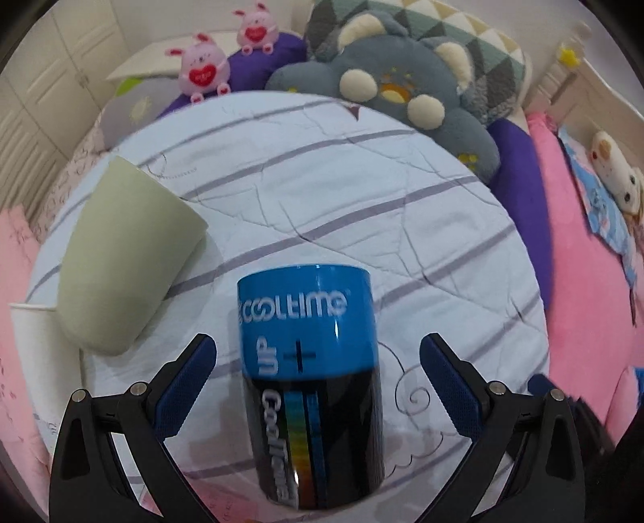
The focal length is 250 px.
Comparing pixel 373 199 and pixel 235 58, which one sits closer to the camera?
pixel 373 199

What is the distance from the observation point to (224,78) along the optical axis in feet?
1.26

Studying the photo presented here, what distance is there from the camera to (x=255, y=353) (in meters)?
0.09

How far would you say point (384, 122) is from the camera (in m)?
0.20

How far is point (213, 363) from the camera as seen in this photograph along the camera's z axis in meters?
0.10

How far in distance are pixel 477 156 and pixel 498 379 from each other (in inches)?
20.84

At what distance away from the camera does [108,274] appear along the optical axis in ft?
0.30

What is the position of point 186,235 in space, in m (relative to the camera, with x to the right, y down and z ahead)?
(-0.069, -0.015, 0.119)

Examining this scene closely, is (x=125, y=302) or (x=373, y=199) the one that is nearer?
(x=125, y=302)

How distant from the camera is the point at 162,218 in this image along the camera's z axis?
0.10 m

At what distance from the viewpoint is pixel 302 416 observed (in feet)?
0.25

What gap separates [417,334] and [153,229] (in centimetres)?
16.3

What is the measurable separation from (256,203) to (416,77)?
1.851 ft

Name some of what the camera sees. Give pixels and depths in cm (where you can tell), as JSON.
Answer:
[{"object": "pale green cup", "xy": [125, 258], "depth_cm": 9.5}, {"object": "grey plush cushion", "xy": [403, 93], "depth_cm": 47.2}, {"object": "purple pillow", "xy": [266, 60], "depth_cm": 46.0}, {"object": "white paper cup", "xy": [32, 330]}, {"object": "quilt", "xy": [322, 193], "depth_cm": 17.2}]

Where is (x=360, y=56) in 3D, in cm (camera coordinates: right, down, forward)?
(11.0, -51.9, 44.9)

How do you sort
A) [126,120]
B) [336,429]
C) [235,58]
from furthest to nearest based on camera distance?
1. [126,120]
2. [235,58]
3. [336,429]

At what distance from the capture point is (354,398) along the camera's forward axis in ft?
0.27

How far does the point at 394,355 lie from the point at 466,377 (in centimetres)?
7.3
